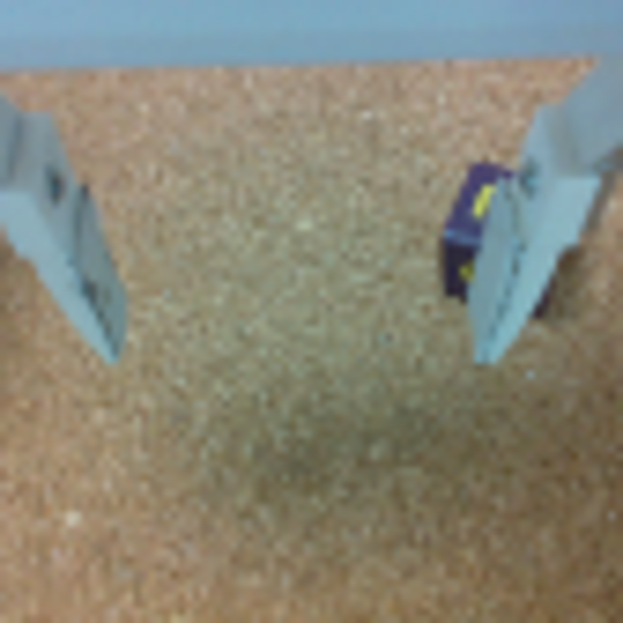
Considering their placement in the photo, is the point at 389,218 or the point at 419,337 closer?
the point at 419,337

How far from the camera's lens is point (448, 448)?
249mm

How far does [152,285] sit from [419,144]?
0.119 meters

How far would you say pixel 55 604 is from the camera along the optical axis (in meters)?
0.240

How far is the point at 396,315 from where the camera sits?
0.276 metres

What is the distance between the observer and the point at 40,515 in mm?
255

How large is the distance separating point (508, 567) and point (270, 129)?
0.644 ft

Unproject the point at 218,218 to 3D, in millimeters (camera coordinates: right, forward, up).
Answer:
(-40, 309, 37)

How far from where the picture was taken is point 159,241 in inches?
12.08

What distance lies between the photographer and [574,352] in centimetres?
25.9

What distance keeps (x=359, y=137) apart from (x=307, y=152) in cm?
2.2

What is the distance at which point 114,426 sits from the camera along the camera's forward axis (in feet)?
0.882

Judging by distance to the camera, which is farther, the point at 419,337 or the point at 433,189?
the point at 433,189

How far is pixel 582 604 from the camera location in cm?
22.1

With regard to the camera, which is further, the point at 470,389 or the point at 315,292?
the point at 315,292

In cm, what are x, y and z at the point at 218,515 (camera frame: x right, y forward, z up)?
(-3.2, 24.8, -6.4)

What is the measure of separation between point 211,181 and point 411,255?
0.296 ft
